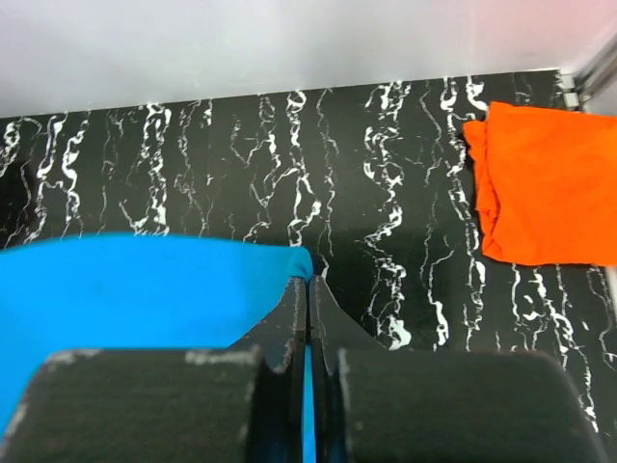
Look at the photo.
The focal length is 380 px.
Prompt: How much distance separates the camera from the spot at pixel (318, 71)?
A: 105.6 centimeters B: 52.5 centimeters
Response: B

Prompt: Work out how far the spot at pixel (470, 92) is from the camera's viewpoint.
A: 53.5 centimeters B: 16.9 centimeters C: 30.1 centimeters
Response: A

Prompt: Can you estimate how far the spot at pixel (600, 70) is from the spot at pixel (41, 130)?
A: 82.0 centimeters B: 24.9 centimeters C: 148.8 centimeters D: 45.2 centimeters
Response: A

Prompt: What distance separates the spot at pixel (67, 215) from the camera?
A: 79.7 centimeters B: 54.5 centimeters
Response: B

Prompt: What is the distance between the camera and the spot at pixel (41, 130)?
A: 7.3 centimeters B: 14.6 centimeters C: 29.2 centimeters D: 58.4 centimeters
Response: D

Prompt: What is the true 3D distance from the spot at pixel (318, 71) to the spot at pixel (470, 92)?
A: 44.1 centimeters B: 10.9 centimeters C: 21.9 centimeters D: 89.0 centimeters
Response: C

